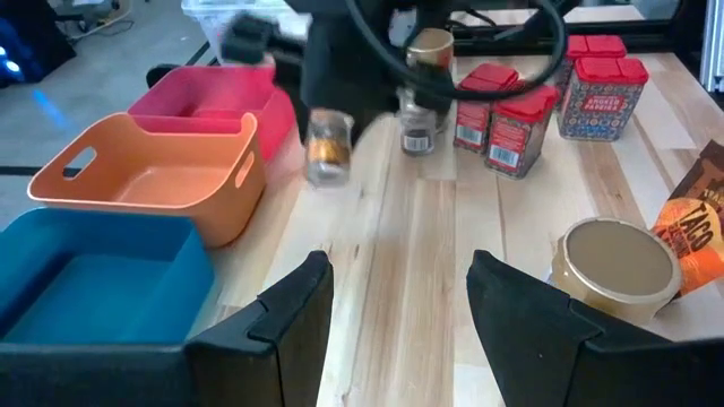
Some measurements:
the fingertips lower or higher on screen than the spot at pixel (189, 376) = higher
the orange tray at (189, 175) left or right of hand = left
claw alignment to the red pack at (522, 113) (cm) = right 14, up 2
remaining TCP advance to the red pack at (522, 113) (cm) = 27
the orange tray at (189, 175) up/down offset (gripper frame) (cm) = down 6
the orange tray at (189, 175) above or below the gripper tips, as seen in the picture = above
